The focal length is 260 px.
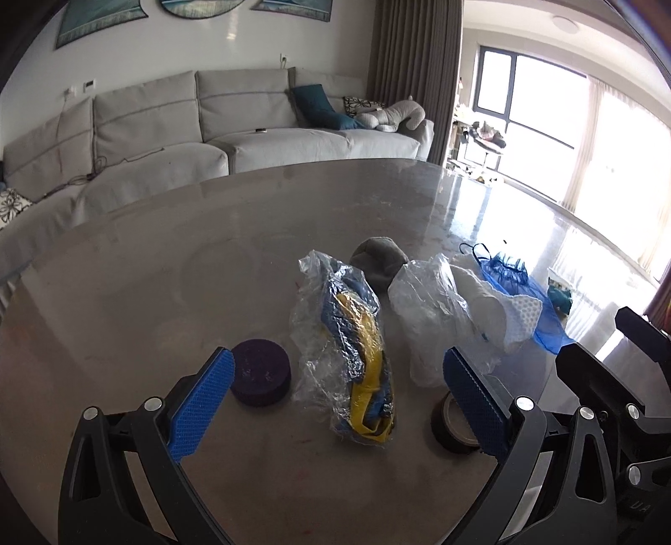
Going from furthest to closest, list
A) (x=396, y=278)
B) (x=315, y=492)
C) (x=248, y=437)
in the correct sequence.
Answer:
1. (x=396, y=278)
2. (x=248, y=437)
3. (x=315, y=492)

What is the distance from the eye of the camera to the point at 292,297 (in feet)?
0.772

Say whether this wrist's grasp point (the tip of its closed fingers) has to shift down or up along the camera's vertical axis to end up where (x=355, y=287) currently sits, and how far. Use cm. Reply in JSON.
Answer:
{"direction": "up", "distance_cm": 3.0}

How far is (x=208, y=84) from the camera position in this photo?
1.178 metres

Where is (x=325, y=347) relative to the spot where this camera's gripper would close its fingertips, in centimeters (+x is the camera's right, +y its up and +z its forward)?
(-0.6, -0.3, 0.9)

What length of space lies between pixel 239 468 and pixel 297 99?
206.1 cm

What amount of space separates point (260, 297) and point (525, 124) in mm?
4207

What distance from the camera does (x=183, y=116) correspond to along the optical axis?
1144mm

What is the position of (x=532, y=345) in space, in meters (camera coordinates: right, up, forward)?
(0.202, -0.067, 0.202)

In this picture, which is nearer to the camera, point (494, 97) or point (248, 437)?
point (248, 437)

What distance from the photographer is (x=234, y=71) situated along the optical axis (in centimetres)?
125.1

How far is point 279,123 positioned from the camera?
1.549 m

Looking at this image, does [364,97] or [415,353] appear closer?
[415,353]

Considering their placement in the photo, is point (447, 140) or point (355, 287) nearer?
point (355, 287)

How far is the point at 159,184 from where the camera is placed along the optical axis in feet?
2.721

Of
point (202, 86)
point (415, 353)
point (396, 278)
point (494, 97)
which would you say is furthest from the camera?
point (494, 97)

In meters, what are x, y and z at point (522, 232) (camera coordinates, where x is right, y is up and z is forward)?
(0.396, 0.101, 0.436)

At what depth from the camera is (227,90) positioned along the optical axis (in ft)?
4.145

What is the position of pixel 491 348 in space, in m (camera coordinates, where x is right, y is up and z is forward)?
(0.109, -0.047, 0.152)

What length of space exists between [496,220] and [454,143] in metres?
3.600

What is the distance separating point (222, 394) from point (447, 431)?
5.12 inches

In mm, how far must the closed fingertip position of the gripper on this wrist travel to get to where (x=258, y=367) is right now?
60

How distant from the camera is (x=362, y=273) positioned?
0.194m

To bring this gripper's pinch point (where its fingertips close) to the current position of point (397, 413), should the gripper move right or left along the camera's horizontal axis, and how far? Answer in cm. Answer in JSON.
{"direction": "right", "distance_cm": 4.2}

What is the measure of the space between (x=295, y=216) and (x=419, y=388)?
29.0 cm

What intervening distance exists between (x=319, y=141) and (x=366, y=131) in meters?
0.488

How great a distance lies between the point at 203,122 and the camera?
1.245 metres
